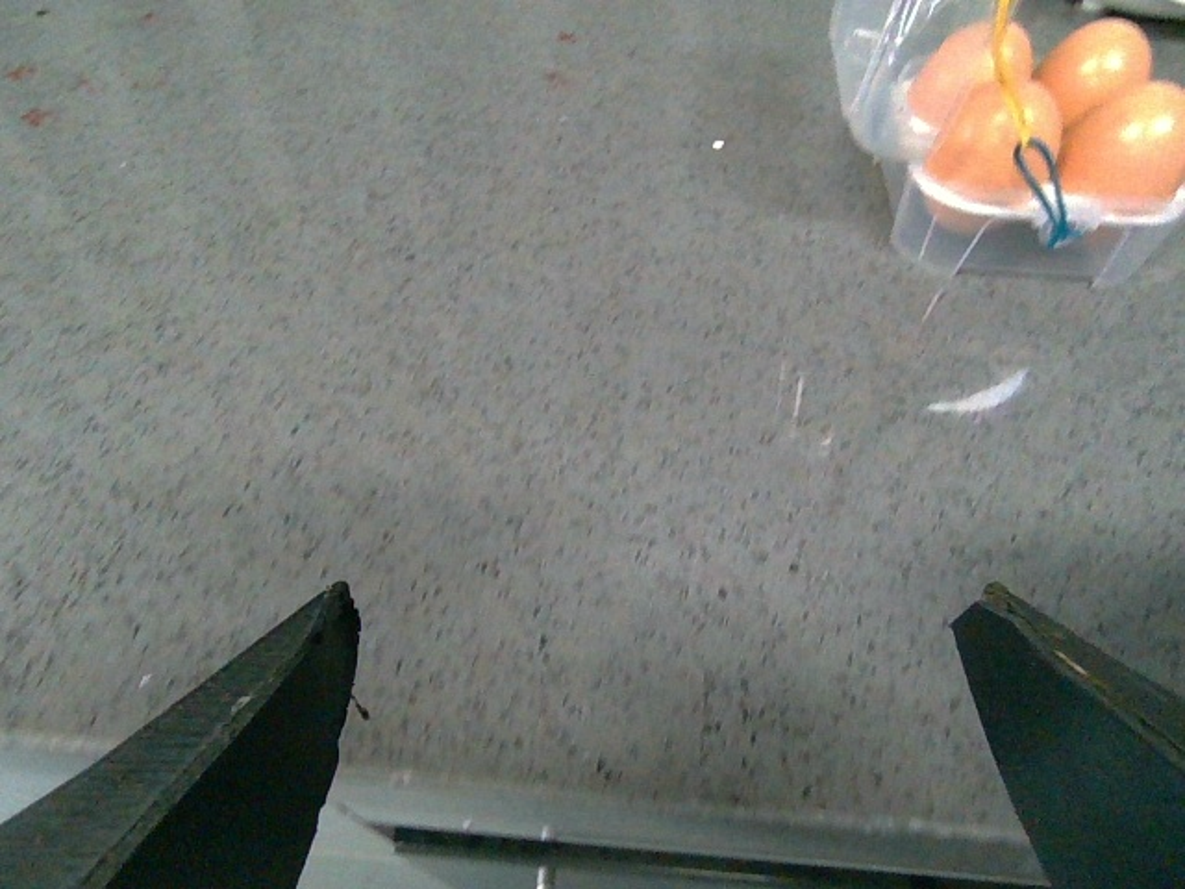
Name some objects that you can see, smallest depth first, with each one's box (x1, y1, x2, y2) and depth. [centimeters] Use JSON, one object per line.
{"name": "orange egg", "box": [1059, 81, 1185, 213], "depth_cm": 24.3}
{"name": "orange egg", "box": [924, 81, 1061, 206], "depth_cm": 25.0}
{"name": "orange egg", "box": [907, 22, 1033, 128], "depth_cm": 26.3}
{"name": "orange egg", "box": [1035, 19, 1152, 126], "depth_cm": 26.6}

